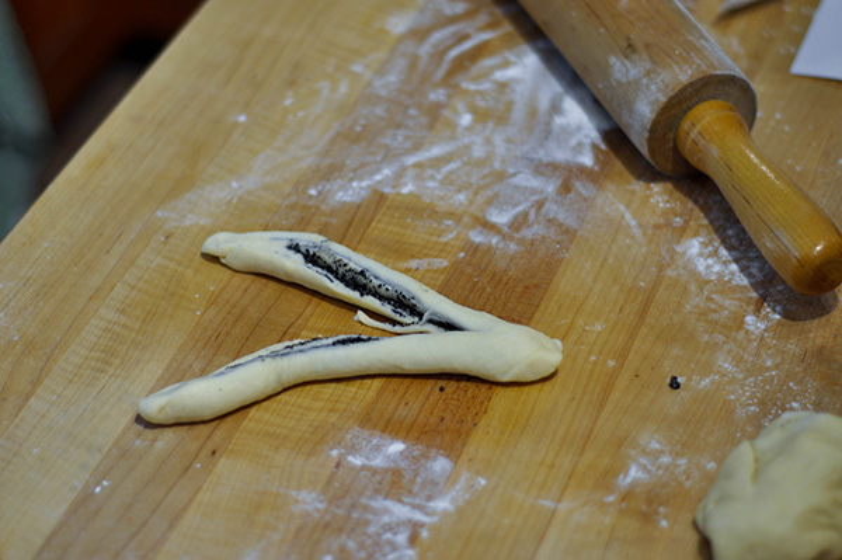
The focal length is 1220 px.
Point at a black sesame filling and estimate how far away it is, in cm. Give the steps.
Pixel: (366, 284)
Endpoints: (288, 243), (459, 330)
Apparent size = sqrt((459 - 288)^2 + (330 - 243)^2) = 192 px
True size: about 9.1 cm
Depth = focal length * true size / apparent size = 1220 * 9.1 / 192 = 57.8 cm
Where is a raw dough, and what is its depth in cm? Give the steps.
Pixel: (352, 354)
Endpoints: (142, 400), (559, 341)
Apparent size = sqrt((559 - 142)^2 + (400 - 341)^2) = 421 px
True size: about 19.1 cm
Depth = focal length * true size / apparent size = 1220 * 19.1 / 421 = 55.3 cm
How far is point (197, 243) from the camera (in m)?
0.612
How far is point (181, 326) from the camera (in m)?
0.582
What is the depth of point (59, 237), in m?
0.611
